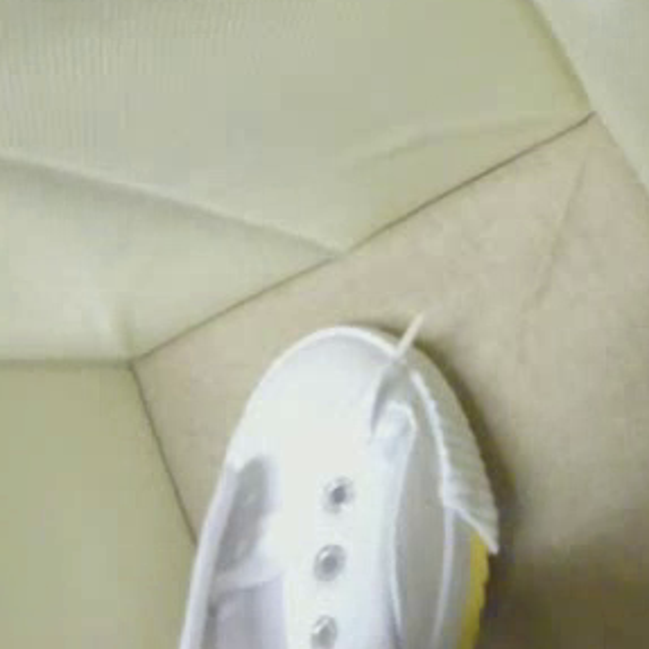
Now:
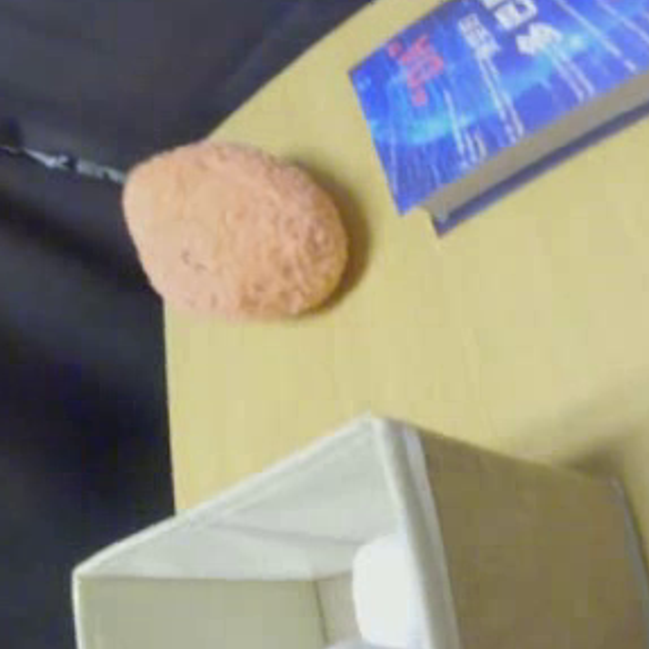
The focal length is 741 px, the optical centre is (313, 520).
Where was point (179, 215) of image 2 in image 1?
out of view
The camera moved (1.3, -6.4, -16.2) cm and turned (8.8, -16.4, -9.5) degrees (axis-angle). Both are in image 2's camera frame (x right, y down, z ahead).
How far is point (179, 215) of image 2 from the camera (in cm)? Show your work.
Same point in image 1: out of view, so can't triangulate
Depth by eye: about 45.6 cm
